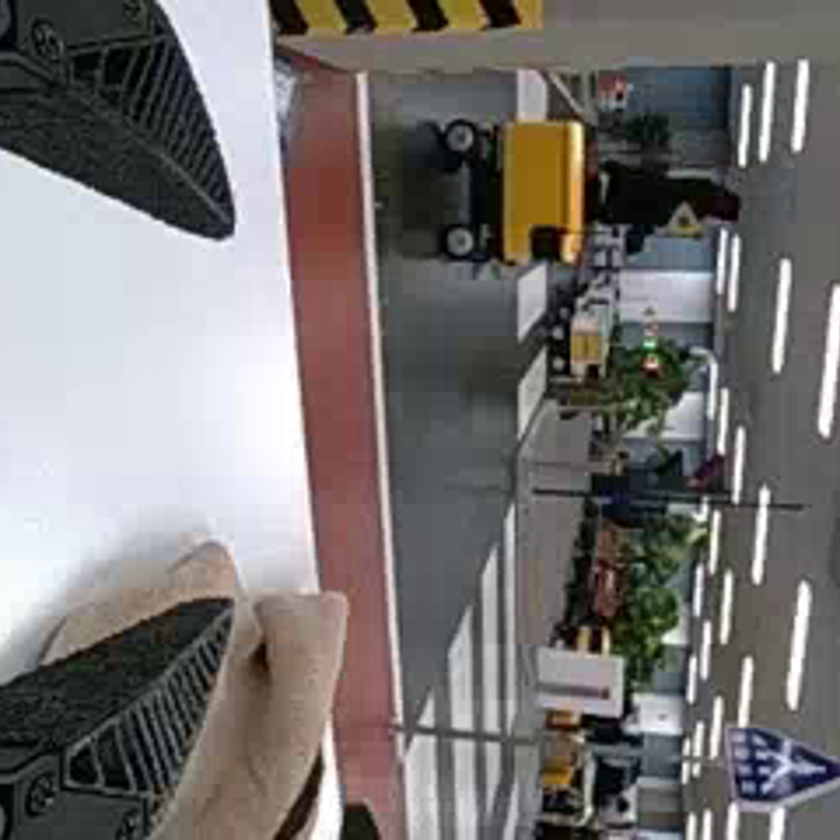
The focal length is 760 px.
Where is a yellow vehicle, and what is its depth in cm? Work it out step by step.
Position in the image: (519, 159)
Edge pixels: (512, 124), (512, 264)
Size in the image = 264 - 124 = 140 px
Physical size: about 72.0 cm
Depth = focal length * physical size / size in the image = 760 * 72.0 / 140 = 390.9 cm
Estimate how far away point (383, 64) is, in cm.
253.7
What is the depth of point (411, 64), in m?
2.53
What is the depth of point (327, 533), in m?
2.78
